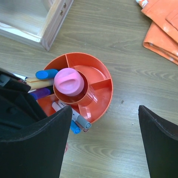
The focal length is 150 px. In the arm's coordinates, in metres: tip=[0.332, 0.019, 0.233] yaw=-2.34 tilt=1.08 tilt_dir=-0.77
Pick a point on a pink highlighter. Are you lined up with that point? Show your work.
Pink highlighter: pixel (68, 81)
Spot straight below the gripper: (108, 116)
Gap right in the picture ≈ -0.057 m
Gap up in the picture ≈ 0.047 m
Picture right, in the arm's axes = (cos(yaw), sin(yaw)) = (cos(-2.34), sin(-2.34)) = (-0.696, -0.718)
Picture up, in the arm's axes = (-sin(yaw), cos(yaw)) = (0.718, -0.696)
Move = gap right × picture right + gap up × picture up = -0.057 × (-0.696, -0.718) + 0.047 × (0.718, -0.696) = (0.073, 0.008) m
Target = tip + move = (0.332, 0.019) + (0.073, 0.008) = (0.405, 0.027) m
Distance to move = √(0.073² + 0.008²) = 0.073 m
Lined up (within 0.02 m)? 0.073 ≥ 0.02, so no
